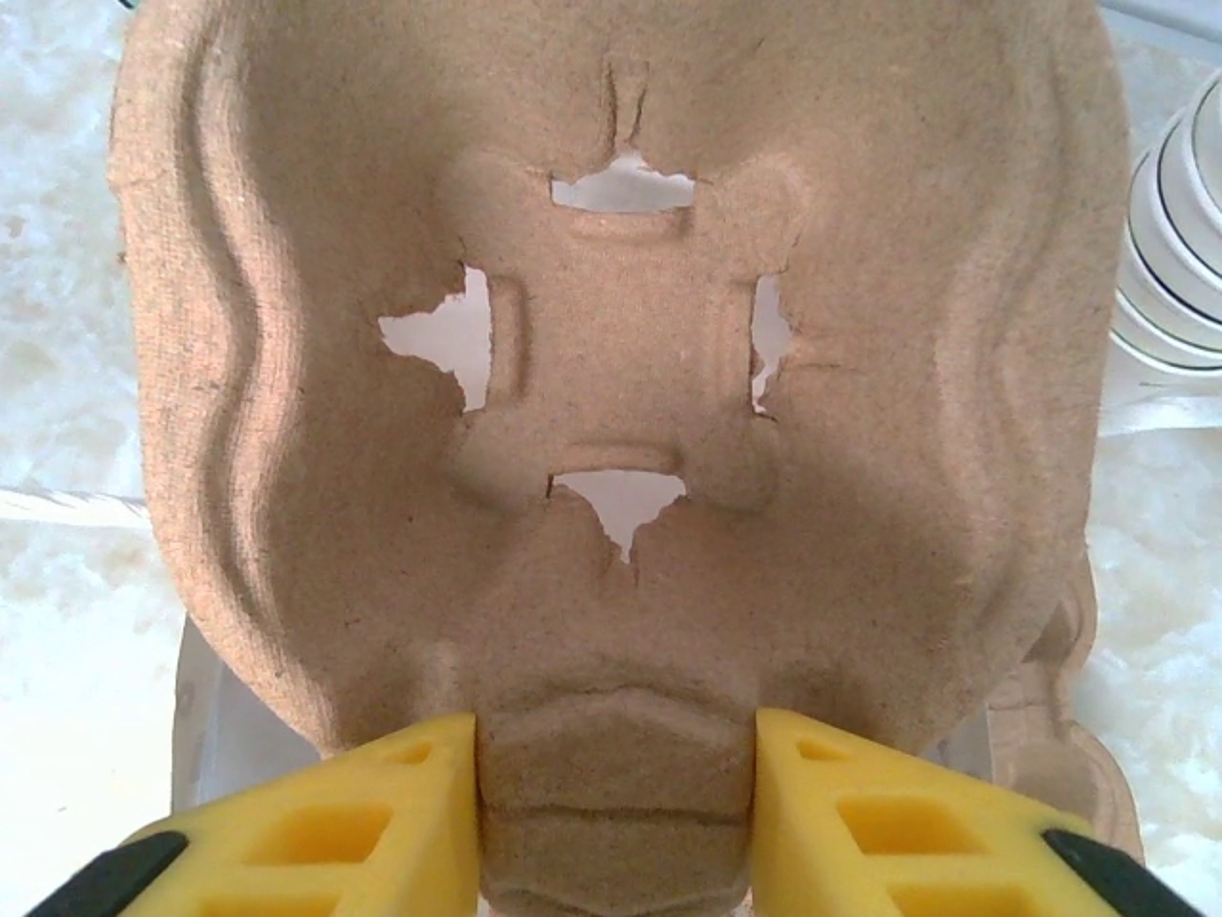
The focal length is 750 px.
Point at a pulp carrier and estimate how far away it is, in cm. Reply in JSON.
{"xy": [611, 384], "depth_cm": 11.8}
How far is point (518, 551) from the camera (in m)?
0.10
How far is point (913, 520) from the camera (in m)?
0.09
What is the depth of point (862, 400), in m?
0.10
